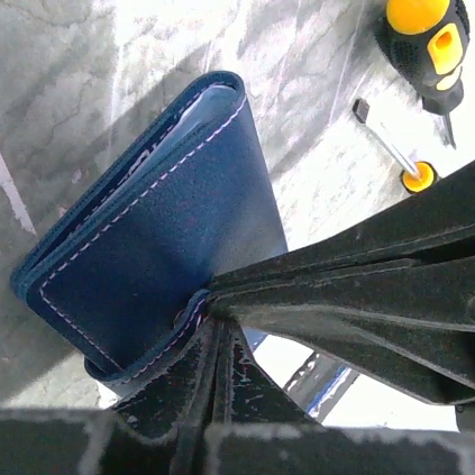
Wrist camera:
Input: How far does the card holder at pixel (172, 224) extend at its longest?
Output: 70 millimeters
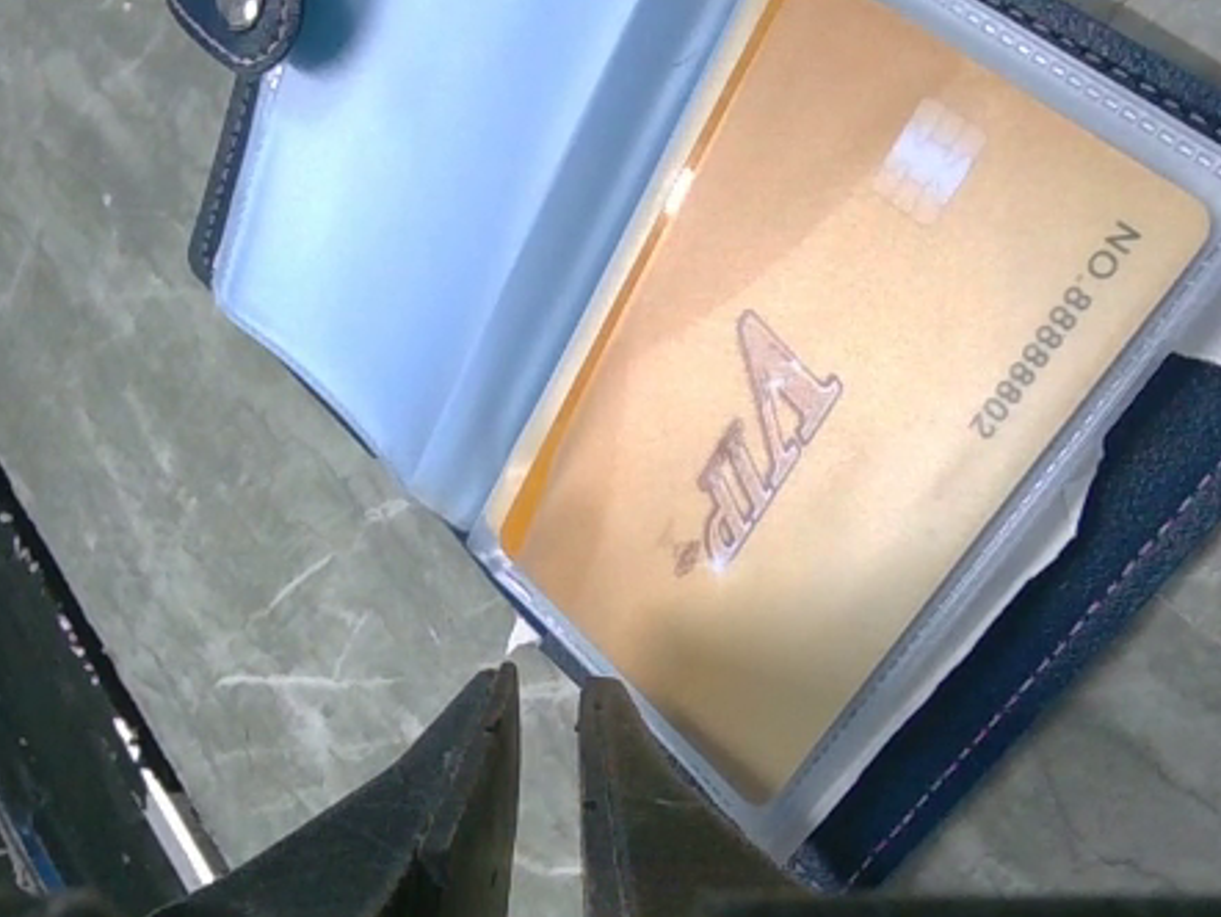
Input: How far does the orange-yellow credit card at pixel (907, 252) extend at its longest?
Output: 85 millimeters
